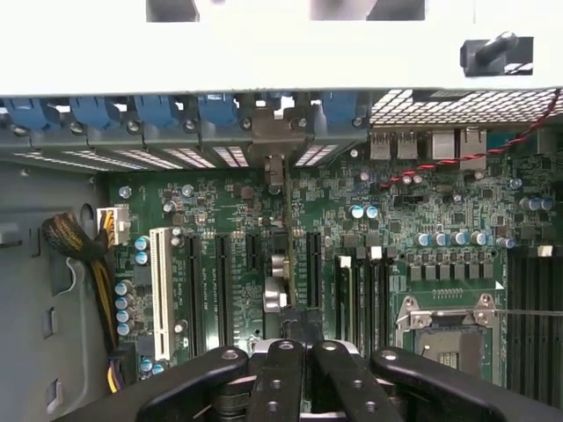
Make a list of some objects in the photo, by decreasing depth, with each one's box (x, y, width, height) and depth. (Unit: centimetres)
1. black memory slot: [536, 259, 17, 144]; 24.7 cm
2. black expansion slot: [507, 247, 56, 160]; 24.7 cm
3. green motherboard: [109, 144, 454, 241]; 24.1 cm
4. black memory slot: [377, 256, 15, 91]; 23.9 cm
5. black memory slot: [364, 258, 14, 99]; 23.6 cm
6. black memory slot: [186, 235, 21, 123]; 23.2 cm
7. black memory slot: [306, 232, 17, 76]; 23.2 cm
8. black memory slot: [215, 234, 19, 112]; 22.8 cm
9. black memory slot: [334, 256, 15, 83]; 22.8 cm
10. black memory slot: [245, 234, 15, 37]; 22.6 cm
11. white expansion slot: [150, 228, 24, 132]; 22.0 cm
12. white power connector: [97, 207, 34, 39]; 21.3 cm
13. black yellow cable bundle: [42, 211, 76, 142]; 16.4 cm
14. blue plastic clip: [321, 91, 37, 35]; 11.6 cm
15. blue plastic clip: [198, 94, 40, 33]; 11.5 cm
16. blue plastic clip: [135, 95, 44, 32]; 11.3 cm
17. blue plastic clip: [69, 97, 52, 33]; 11.2 cm
18. blue plastic clip: [4, 98, 57, 33]; 11.1 cm

